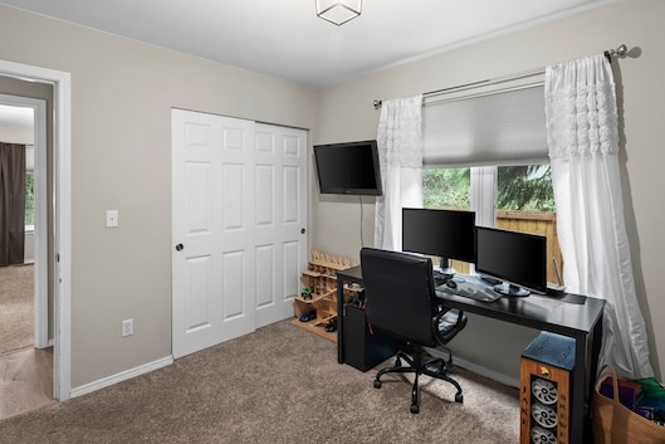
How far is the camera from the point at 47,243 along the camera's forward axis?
10.7 feet

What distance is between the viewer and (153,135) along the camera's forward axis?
284 cm

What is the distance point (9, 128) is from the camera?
6356mm

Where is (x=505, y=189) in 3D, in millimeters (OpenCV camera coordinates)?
(1236, -231, 2751)

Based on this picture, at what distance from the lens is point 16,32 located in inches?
88.3

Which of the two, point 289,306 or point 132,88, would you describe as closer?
point 132,88

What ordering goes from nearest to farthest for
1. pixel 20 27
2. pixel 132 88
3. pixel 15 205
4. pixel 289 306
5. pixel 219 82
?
1. pixel 20 27
2. pixel 132 88
3. pixel 219 82
4. pixel 289 306
5. pixel 15 205

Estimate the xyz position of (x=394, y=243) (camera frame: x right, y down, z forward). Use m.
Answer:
(0.51, 0.18, 3.21)

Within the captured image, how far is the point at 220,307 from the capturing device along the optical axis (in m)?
3.36

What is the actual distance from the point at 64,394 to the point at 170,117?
201 centimetres

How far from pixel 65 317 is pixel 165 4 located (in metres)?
2.02

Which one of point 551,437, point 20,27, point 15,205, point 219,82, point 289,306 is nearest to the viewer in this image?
point 551,437

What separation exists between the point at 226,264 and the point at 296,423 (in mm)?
1593

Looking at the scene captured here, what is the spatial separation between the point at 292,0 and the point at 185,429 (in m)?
2.49

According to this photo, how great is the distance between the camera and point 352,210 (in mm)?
3682

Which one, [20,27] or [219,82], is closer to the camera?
[20,27]

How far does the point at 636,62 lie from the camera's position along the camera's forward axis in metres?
2.11

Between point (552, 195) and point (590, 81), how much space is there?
0.72 meters

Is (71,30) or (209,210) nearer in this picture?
(71,30)

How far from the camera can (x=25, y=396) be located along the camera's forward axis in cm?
252

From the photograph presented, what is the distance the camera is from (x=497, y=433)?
2136mm

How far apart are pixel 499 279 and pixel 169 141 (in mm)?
2562

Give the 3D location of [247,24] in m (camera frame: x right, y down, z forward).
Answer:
(-0.55, -1.26, 2.47)
